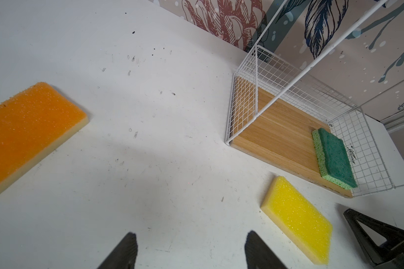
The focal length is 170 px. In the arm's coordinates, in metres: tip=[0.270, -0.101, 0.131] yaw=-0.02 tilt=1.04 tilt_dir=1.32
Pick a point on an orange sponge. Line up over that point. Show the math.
Orange sponge: at (16, 137)
Where the gripper would land: (150, 244)
Offset right in the image ≈ -0.154 m
Offset up in the image ≈ 0.092 m
Image right, in the arm's axes = (cos(yaw), sin(yaw)) = (cos(-0.02), sin(-0.02)) = (1.000, -0.020)
Image up, in the arm's axes = (-sin(yaw), cos(yaw)) = (0.020, 1.000)
Move = offset right × image right + offset up × image up = -0.154 × (1.000, -0.020) + 0.092 × (0.020, 1.000) = (-0.152, 0.095) m
New position = tip + move = (0.270, -0.101) + (-0.152, 0.095) = (0.118, -0.006) m
Length of the move = √((-0.152)² + 0.095²) = 0.179 m
Already lined up (within 0.02 m)? 0.179 ≥ 0.02, so no
